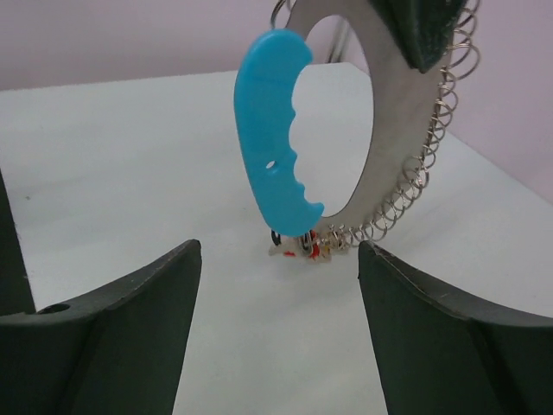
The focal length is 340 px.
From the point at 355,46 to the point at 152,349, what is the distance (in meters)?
0.834

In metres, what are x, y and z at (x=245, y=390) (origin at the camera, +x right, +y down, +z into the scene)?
(-0.027, 0.141, 0.262)

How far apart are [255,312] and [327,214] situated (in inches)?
6.45

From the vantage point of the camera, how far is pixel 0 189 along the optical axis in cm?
34.4

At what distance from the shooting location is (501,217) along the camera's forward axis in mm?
498

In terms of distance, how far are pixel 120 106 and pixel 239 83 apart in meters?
0.428

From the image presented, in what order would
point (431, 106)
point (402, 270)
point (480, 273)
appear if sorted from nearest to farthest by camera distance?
1. point (402, 270)
2. point (431, 106)
3. point (480, 273)

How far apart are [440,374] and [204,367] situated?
0.770ft

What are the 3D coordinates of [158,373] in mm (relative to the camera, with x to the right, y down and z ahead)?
(-36, 49, 100)

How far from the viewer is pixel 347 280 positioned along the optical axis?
35.8 cm

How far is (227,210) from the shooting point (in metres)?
0.393

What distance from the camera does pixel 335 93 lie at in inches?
26.55

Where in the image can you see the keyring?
(390, 165)

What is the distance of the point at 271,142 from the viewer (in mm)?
156

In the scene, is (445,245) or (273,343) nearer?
(273,343)

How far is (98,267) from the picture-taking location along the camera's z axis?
308 millimetres

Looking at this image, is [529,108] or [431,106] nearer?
[431,106]

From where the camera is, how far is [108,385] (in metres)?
0.072
